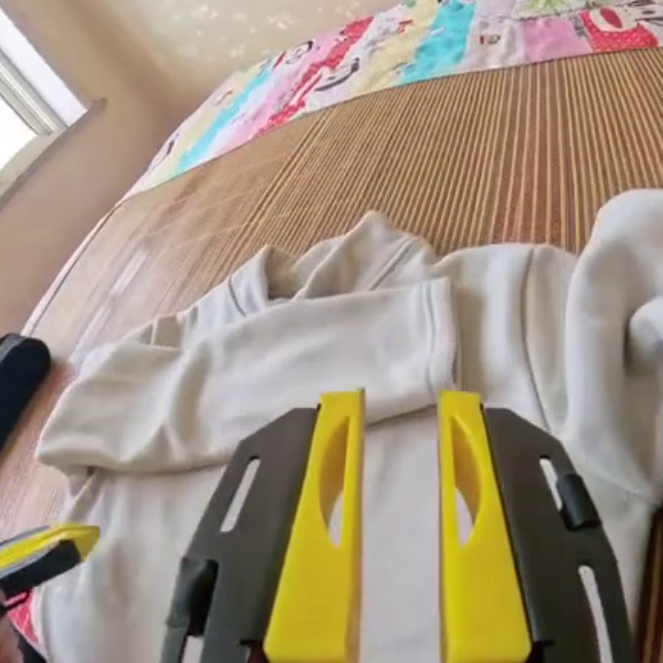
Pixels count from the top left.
In this image, the depth of the point at [78, 414] is roughly 45.9 cm.
In this image, the depth of the point at [472, 103] is roughly 63.7 cm.
In this image, the depth of the point at [532, 257] is roughly 34.5 cm.
In this image, the depth of the point at [637, 555] is roughly 17.5 cm.
In this image, the depth of the point at [312, 341] is roughly 39.8 cm.
In this image, the depth of the point at [321, 71] is roughly 119.4 cm.
